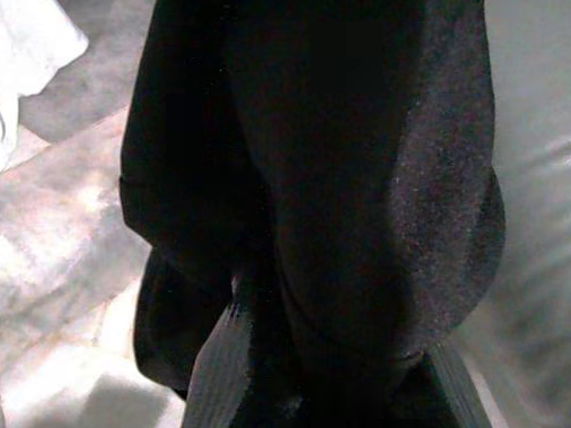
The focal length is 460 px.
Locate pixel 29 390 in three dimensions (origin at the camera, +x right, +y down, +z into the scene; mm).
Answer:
(-373, 257, 657)

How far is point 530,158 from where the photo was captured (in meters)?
0.318

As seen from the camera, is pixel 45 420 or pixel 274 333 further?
pixel 45 420

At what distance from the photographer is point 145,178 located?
85 millimetres

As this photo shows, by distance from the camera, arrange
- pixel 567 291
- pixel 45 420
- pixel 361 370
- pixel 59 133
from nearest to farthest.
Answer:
pixel 361 370, pixel 567 291, pixel 45 420, pixel 59 133

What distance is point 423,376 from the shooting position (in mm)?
61

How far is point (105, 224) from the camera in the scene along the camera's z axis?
2.458 feet

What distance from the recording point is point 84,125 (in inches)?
32.46

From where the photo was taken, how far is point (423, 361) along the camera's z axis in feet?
0.205

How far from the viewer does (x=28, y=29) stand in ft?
2.505

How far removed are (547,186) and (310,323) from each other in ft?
1.018

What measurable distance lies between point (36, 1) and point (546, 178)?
0.798 m

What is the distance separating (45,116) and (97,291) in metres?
0.361

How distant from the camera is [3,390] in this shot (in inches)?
25.90

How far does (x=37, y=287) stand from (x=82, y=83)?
393 millimetres

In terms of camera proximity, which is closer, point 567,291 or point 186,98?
point 186,98

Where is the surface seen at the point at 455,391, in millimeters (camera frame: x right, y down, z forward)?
(23, 24, 61)

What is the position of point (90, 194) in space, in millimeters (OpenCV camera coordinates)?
(-332, -33, 771)

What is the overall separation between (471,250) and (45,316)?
0.763m

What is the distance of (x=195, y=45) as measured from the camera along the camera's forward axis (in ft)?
0.223

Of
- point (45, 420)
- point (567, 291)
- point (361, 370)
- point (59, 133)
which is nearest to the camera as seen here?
point (361, 370)

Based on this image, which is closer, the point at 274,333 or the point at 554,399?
the point at 274,333

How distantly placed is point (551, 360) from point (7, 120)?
0.886 metres
